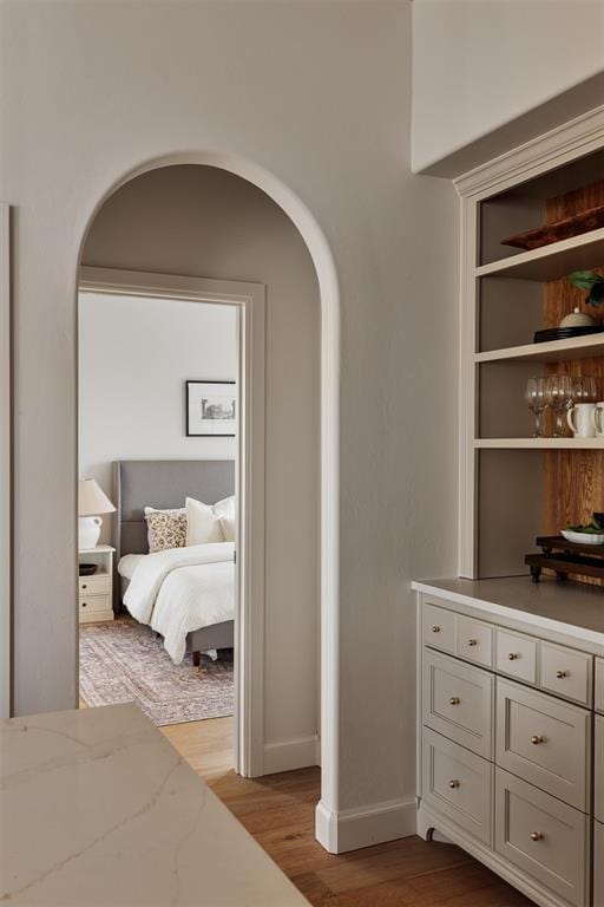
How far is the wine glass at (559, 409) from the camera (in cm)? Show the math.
Opposite edges: (559, 373), (559, 436)
True span ≈ 21.3 cm
Apparent span = 436 - 373 = 63 px
Focal length ≈ 810 px
Distance from the camera = focal length · true span / apparent span = 810 · 21.3 / 63 = 273.9 cm
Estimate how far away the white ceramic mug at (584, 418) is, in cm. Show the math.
Opposite edges: (582, 402), (582, 438)
True span ≈ 11.7 cm
Apparent span = 438 - 402 = 36 px
Distance from the camera = focal length · true span / apparent span = 810 · 11.7 / 36 = 263.2 cm
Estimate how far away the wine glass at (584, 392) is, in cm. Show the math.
Opposite edges: (583, 376), (583, 403)
True span ≈ 9.1 cm
Apparent span = 403 - 376 = 27 px
Distance from the camera = focal length · true span / apparent span = 810 · 9.1 / 27 = 273.0 cm
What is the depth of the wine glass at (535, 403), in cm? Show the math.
Opposite edges: (534, 377), (538, 437)
True span ≈ 20.5 cm
Apparent span = √((538 - 534)² + (437 - 377)²) = 60 px
Distance from the camera = focal length · true span / apparent span = 810 · 20.5 / 60 = 276.8 cm
